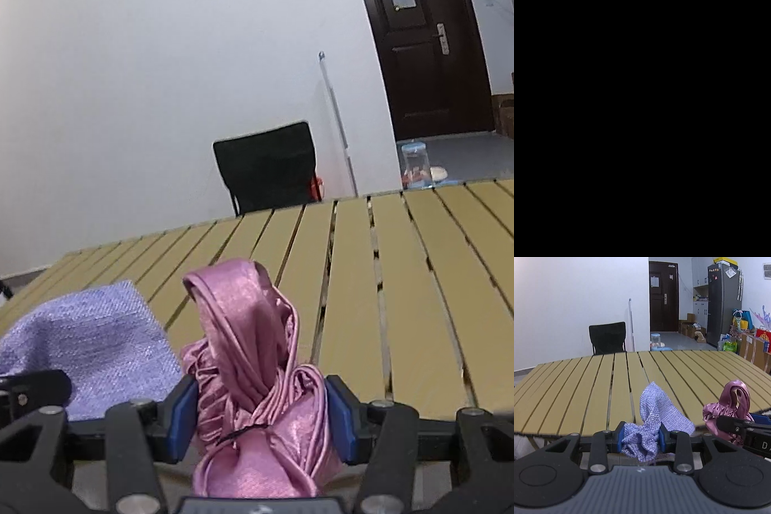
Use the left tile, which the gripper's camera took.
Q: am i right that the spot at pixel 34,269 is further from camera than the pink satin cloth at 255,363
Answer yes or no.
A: yes
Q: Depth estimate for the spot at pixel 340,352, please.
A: 34 cm
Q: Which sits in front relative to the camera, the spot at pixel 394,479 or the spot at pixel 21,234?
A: the spot at pixel 394,479
